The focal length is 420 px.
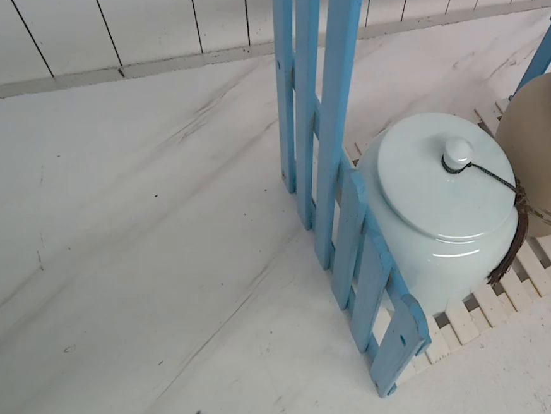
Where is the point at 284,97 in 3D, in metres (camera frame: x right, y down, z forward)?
(0.009, -0.073, 0.315)

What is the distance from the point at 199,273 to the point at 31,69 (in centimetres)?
24.8

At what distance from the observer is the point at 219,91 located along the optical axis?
465 mm

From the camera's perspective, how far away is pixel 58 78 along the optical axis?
1.591 feet

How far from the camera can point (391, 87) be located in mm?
475

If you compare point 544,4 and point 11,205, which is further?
point 544,4

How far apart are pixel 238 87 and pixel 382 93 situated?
0.15 metres

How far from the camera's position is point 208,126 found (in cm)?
44.5

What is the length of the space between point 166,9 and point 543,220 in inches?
15.82

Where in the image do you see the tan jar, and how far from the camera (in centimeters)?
[534, 150], 28.6 centimeters

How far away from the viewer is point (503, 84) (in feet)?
1.58

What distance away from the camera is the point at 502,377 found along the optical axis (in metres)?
0.32

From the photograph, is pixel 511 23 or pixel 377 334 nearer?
pixel 377 334

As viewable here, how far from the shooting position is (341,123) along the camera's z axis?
0.22m

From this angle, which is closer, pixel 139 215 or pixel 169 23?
pixel 139 215

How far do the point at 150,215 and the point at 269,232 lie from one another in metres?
0.09

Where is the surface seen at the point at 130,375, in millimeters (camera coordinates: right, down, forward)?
(-90, 107, 343)

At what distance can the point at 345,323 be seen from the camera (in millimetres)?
351
